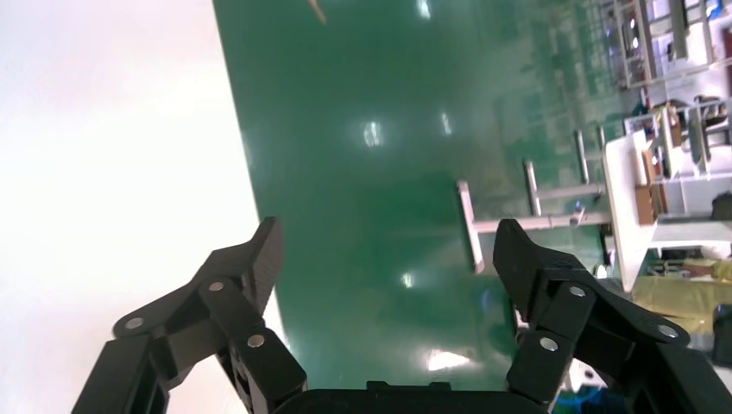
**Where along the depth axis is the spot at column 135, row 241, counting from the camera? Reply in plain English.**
The estimated depth of the spot at column 135, row 241 from the camera is 25.2cm.

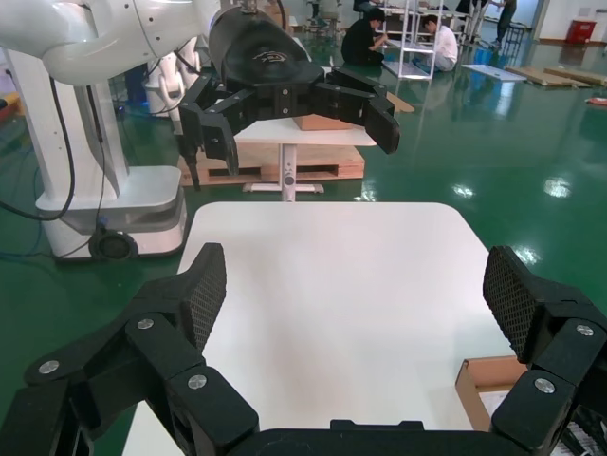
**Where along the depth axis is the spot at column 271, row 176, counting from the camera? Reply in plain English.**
The estimated depth of the spot at column 271, row 176 from the camera is 254.8cm.

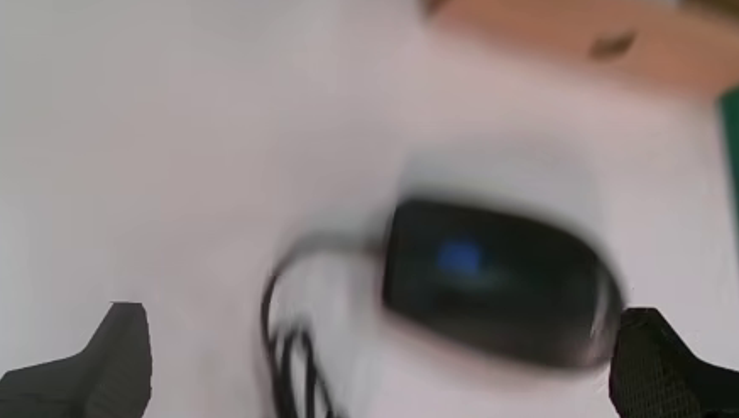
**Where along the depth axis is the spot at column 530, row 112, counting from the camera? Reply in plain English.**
The estimated depth of the spot at column 530, row 112 from the camera is 34.4cm.

